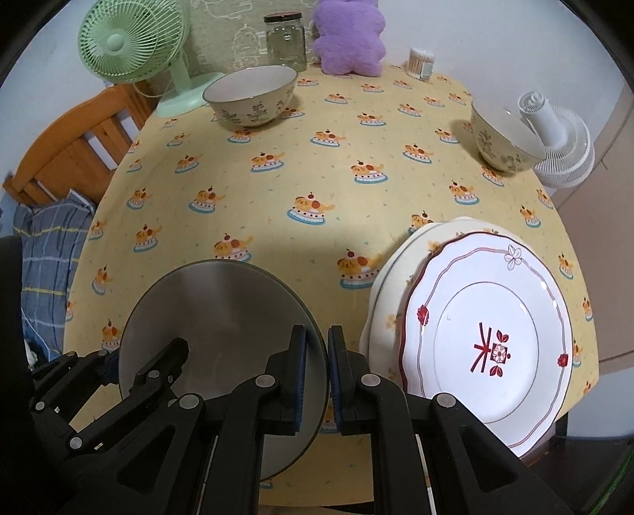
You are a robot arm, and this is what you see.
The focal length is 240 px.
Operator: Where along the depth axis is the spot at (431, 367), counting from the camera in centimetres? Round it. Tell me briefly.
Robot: It's roughly 14 cm from the lens.
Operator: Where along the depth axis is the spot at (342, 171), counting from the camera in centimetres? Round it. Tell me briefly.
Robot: It's roughly 25 cm from the lens.
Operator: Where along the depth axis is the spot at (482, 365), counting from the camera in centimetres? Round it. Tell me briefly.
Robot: It's roughly 14 cm from the lens.
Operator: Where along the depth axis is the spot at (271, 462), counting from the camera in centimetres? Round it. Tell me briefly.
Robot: It's roughly 9 cm from the lens.
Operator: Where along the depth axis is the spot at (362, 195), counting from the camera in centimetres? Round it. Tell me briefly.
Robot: It's roughly 23 cm from the lens.
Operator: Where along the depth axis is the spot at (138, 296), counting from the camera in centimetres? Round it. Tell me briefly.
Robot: It's roughly 20 cm from the lens.
